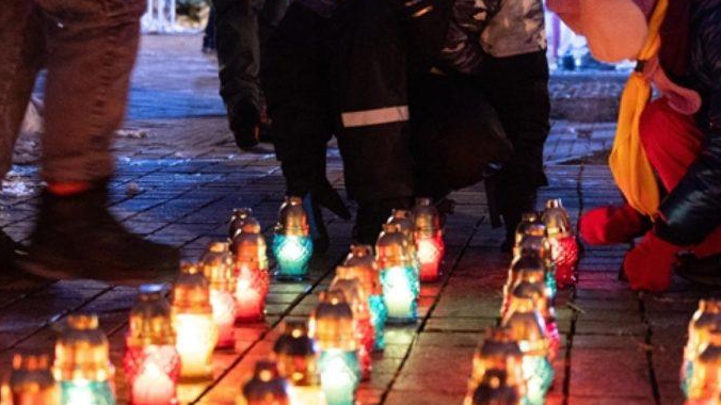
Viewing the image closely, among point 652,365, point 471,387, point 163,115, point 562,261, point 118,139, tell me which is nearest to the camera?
point 471,387

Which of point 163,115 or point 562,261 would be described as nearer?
point 562,261

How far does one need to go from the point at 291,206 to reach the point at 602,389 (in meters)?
1.63

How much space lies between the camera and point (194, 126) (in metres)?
11.1

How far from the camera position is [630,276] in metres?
5.07

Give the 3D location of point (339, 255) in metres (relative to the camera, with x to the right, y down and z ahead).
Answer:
(-0.08, 0.19, 5.80)

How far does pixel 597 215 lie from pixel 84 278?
6.08ft

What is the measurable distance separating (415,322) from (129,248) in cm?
88

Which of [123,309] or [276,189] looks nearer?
[123,309]

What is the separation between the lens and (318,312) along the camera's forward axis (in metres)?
3.54

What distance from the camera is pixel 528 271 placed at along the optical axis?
154 inches

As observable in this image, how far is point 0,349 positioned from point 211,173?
4.13m

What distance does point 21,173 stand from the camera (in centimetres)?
810

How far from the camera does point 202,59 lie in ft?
66.0

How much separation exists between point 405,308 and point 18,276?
4.31 feet

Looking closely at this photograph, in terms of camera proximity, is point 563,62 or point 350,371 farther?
point 563,62

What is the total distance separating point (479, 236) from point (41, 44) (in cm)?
202

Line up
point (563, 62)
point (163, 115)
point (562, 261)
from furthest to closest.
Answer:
point (563, 62)
point (163, 115)
point (562, 261)

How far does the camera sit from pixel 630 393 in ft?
12.5

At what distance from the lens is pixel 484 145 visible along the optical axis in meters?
5.66

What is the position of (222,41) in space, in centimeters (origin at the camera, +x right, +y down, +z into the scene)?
(-73, -86, 848)

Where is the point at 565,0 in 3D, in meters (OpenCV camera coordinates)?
(0.65, -0.64, 5.05)

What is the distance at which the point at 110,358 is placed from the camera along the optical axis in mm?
4166
